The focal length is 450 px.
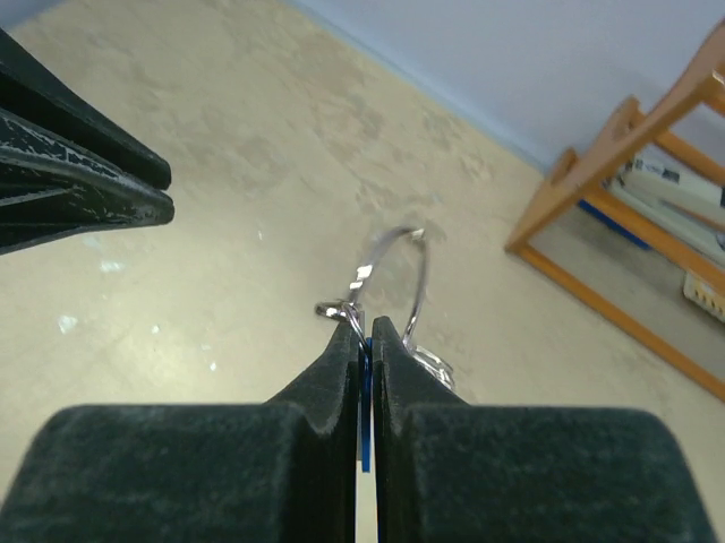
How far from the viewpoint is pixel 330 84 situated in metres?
0.62

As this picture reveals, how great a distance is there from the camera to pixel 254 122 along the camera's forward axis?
576 mm

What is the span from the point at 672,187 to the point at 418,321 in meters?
0.28

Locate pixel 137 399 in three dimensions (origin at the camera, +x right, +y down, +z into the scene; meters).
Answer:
(-0.228, 0.120, 0.432)

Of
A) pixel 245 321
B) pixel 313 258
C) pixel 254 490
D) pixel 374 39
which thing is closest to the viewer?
pixel 254 490

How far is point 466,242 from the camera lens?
568 millimetres

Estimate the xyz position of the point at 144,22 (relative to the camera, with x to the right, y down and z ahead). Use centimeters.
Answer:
(-31.0, -35.2, 60.4)

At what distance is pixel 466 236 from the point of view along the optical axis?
571 mm

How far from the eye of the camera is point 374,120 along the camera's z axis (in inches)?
24.19

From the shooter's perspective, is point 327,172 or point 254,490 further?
point 327,172

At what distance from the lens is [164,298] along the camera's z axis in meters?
0.47

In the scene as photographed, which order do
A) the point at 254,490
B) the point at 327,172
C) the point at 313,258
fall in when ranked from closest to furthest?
the point at 254,490 < the point at 313,258 < the point at 327,172

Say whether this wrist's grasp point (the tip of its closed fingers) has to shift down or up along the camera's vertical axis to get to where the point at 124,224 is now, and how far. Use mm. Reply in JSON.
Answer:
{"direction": "up", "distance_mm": 34}

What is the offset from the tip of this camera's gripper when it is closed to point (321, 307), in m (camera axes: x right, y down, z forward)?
(-0.053, 0.017, 0.344)

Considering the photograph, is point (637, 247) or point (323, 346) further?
point (637, 247)

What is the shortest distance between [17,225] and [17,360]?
0.38 meters

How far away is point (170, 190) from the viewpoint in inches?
20.47

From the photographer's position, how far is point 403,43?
64.8 cm

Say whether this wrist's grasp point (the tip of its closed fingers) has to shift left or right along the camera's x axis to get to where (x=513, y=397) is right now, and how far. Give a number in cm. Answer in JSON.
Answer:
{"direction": "right", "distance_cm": 16.4}

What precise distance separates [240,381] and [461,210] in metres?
0.34

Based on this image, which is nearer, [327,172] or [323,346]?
[323,346]

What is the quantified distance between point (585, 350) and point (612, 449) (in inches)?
22.53

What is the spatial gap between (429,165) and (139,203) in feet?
1.64

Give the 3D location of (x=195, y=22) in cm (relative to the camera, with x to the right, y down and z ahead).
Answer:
(-24.7, -36.1, 62.1)

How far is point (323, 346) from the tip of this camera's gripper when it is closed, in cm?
34.5

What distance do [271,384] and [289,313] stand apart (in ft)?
0.26

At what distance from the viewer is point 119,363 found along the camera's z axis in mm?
441
